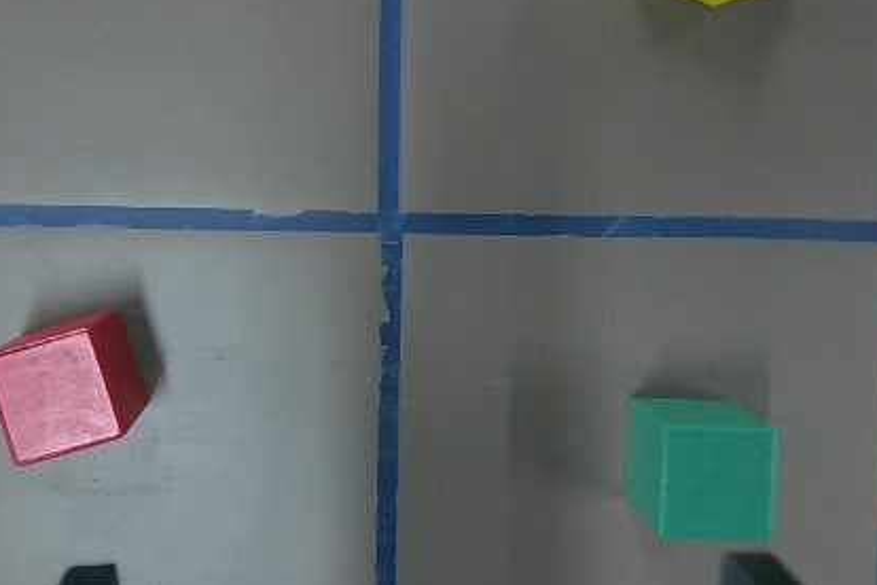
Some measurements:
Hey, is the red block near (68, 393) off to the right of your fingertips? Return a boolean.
false
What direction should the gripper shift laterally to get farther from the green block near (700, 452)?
left
